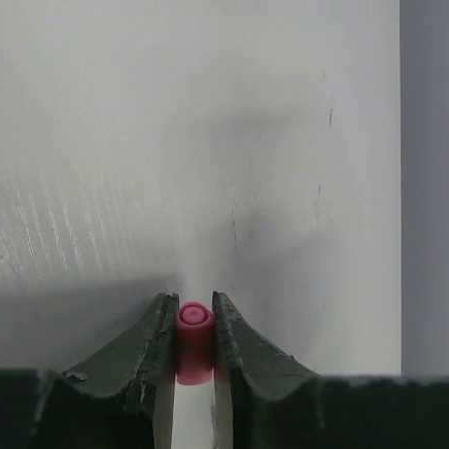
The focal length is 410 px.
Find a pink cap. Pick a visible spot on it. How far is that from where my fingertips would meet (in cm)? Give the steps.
Where the fingertips would meet: at (194, 300), depth: about 14.9 cm
Pink cap: at (195, 321), depth: about 12.4 cm
Forward = object depth - fingertip depth = 12.4 - 14.9 = -2.5 cm
Right of the fingertips: about 0.0 cm
Down from the fingertips: about 0.4 cm
Distance = sqrt(forward^2 + right^2 + down^2) = sqrt((-2.5)^2 + 0.0^2 + 0.4^2) = 2.5 cm
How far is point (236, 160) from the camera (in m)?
0.174
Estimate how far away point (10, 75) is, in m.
0.100
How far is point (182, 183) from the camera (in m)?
0.150
